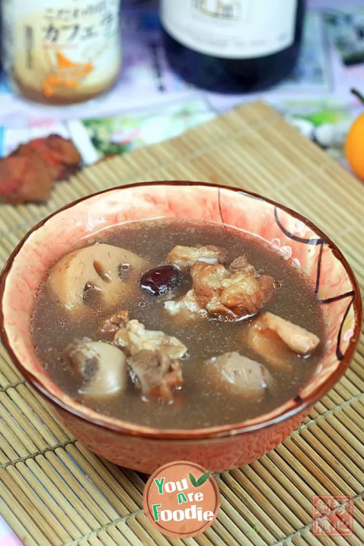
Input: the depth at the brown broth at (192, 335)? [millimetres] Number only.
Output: 451
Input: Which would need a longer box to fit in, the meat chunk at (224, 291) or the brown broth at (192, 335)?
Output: brown broth
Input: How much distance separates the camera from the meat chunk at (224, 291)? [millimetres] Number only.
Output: 456
